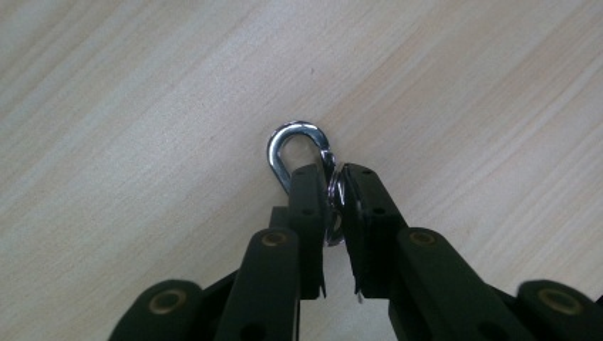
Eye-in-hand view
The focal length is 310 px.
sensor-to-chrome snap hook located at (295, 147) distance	0.12 m.
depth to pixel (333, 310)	0.13 m.
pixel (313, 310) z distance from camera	0.13 m.
